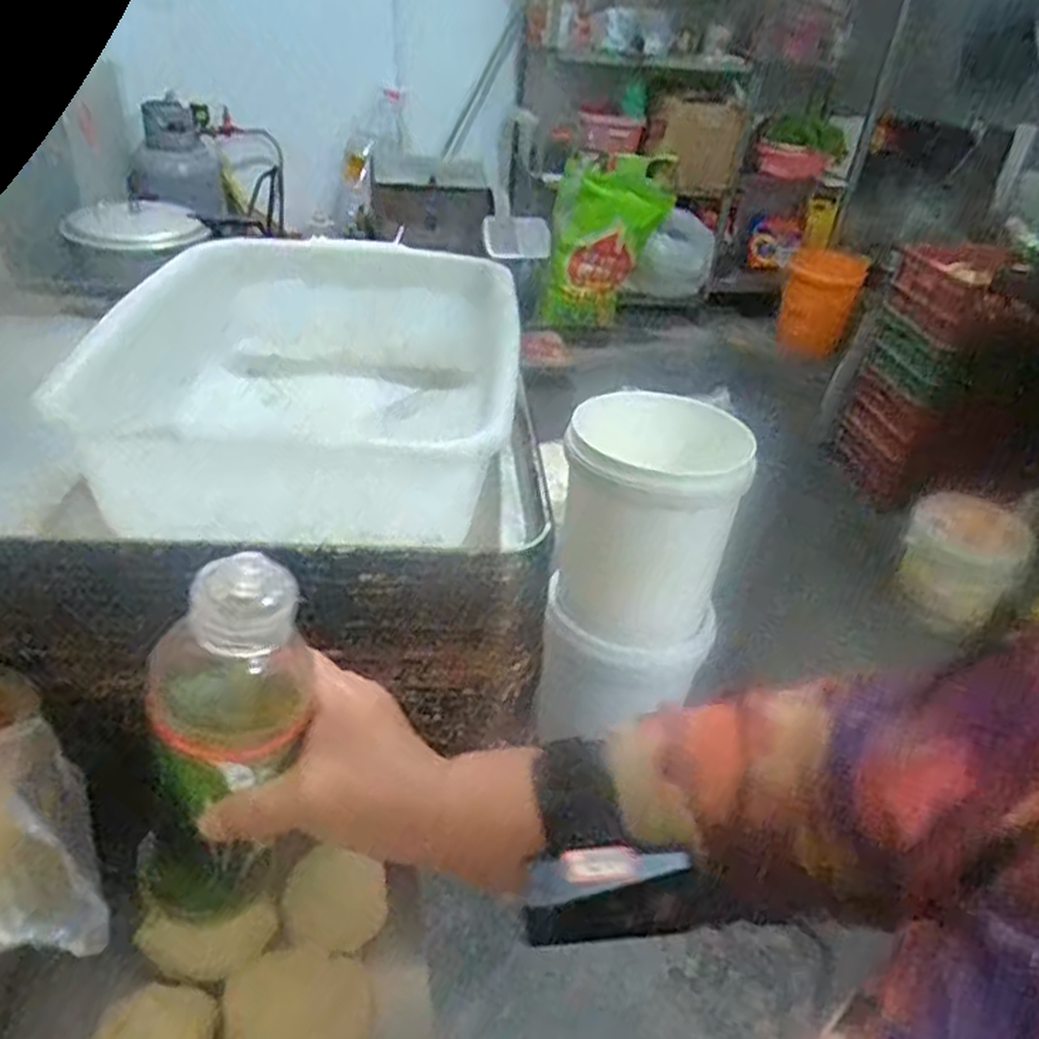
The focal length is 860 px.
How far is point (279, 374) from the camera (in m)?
0.580
